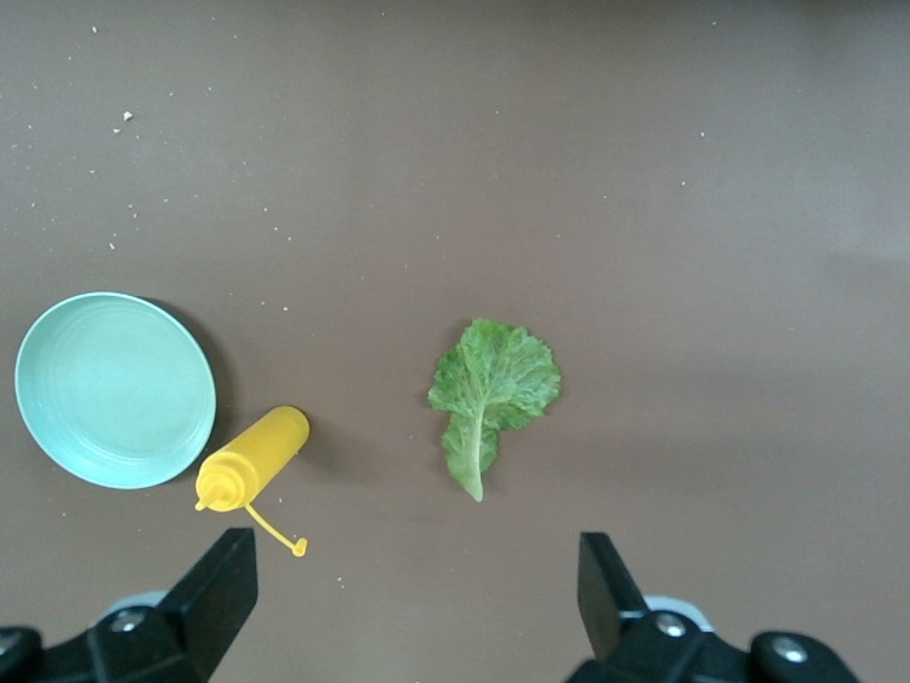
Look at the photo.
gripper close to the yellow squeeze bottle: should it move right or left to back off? Right.
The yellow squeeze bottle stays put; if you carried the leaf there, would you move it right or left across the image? Left.
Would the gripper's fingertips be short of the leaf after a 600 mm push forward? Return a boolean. False
